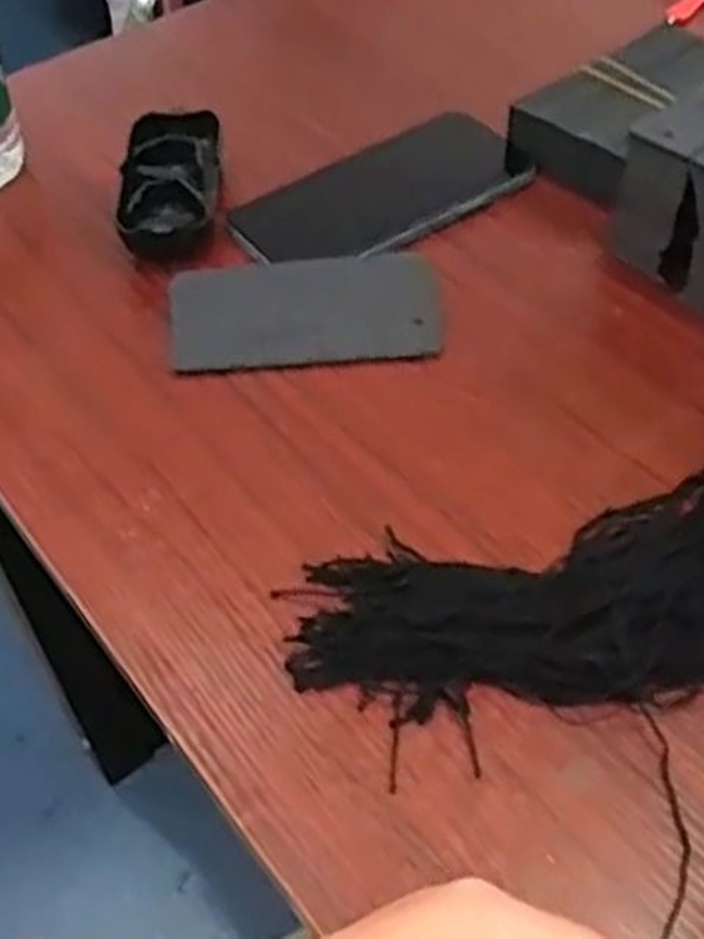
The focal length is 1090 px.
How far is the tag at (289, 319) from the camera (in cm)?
51.7
